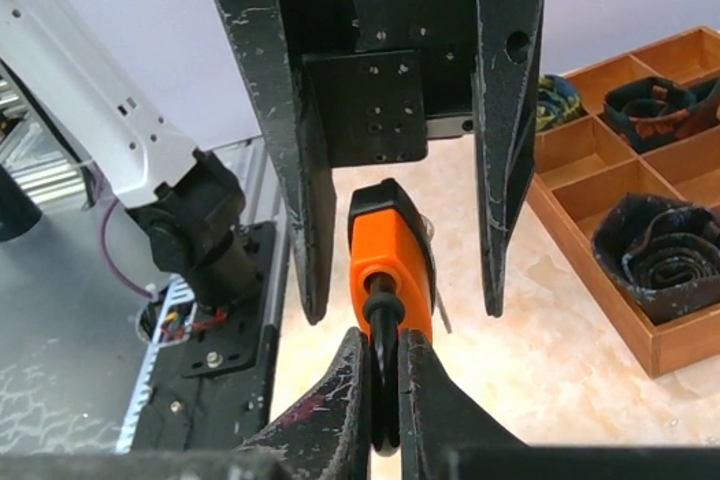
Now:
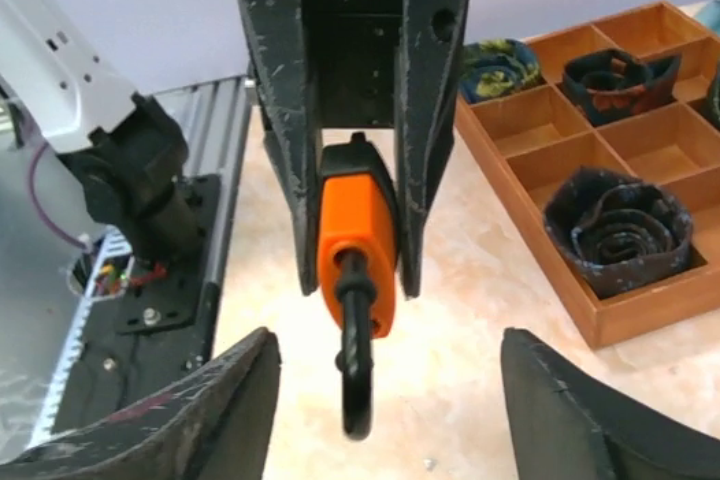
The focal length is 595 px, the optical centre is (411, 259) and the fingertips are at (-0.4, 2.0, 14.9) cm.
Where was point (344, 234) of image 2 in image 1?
[372, 260]
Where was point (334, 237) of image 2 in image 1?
[363, 263]
